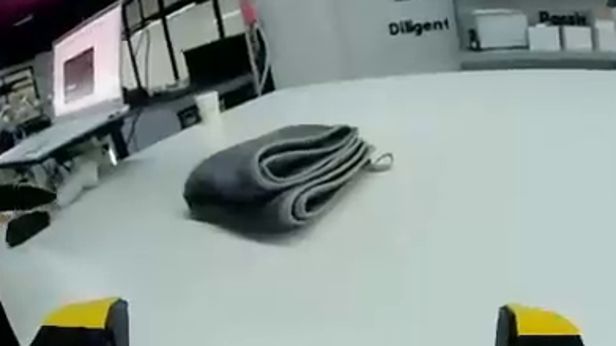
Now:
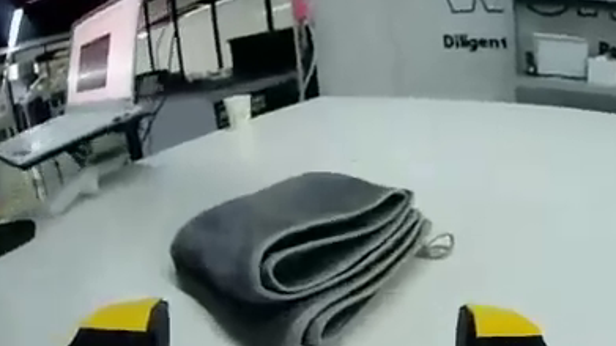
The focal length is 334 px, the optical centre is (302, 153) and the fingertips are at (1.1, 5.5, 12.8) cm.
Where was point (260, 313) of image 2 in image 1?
[258, 202]
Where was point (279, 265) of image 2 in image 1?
[270, 165]
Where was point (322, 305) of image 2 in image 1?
[301, 189]
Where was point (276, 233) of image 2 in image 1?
[265, 145]
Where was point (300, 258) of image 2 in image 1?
[281, 164]
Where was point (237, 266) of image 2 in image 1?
[239, 175]
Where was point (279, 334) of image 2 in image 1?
[273, 211]
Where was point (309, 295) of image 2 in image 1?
[291, 185]
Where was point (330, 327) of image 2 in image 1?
[309, 206]
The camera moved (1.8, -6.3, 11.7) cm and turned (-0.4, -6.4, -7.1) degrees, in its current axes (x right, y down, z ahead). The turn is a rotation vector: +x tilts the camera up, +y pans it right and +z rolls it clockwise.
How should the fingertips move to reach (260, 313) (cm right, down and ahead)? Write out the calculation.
Same point in image 1: (258, 202)
Lens distortion: too large to triangulate
Depth ≈ 19.8 cm
Right of the camera ≈ -2.7 cm
Down from the camera ≈ 10.4 cm
Offset = (right, down, depth) - fingertips = (-2.7, 10.4, 19.8) - (1.1, 5.5, 12.8) = (-3.8, 4.9, 7.0) cm
Between the fingers? no
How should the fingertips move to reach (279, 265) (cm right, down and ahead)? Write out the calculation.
Same point in image 1: (270, 165)
Lens distortion: small
With the camera's turn undone = (270, 165) rotated by (0.4, 6.4, 7.1) degrees = (306, 161)
Shift in y = 161 - 265 = -104 px
Pixels from centre = 161 - 153 = 8 px
Depth = (focal length × move down - pixels from centre × move ahead) / shift = (334 × (-6.3) - 8 × 11.7) / (-104) = (-2104.2 - 93.6) / (-104) = -2197.8 / (-104) = 21.1 cm
Right of the camera ≈ -1.5 cm
Down from the camera ≈ 7.4 cm
Offset = (right, down, depth) - fingertips = (-1.5, 7.4, 21.1) - (1.1, 5.5, 12.8) = (-2.6, 1.9, 8.3) cm
Between the fingers? no
